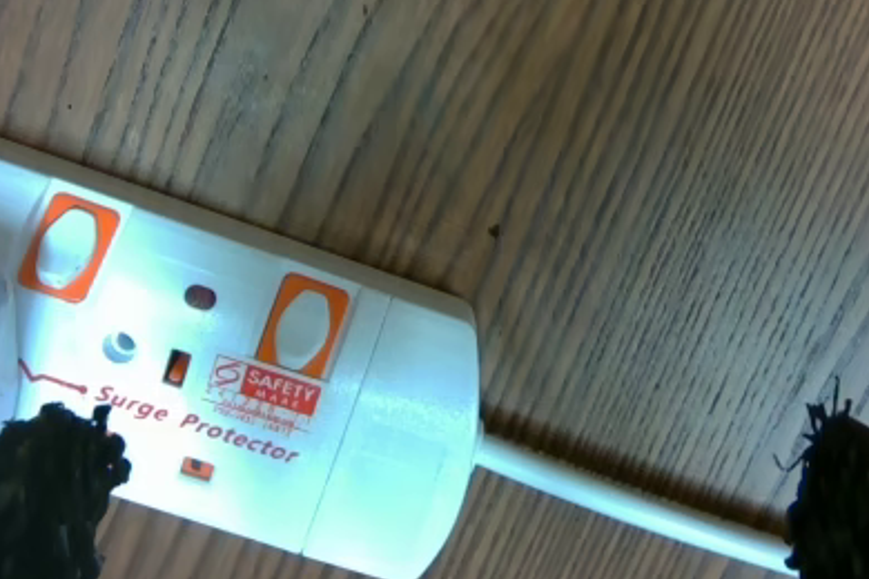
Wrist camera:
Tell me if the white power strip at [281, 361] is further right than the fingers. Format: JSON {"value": false}
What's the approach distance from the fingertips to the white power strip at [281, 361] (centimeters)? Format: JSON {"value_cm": 5.8}
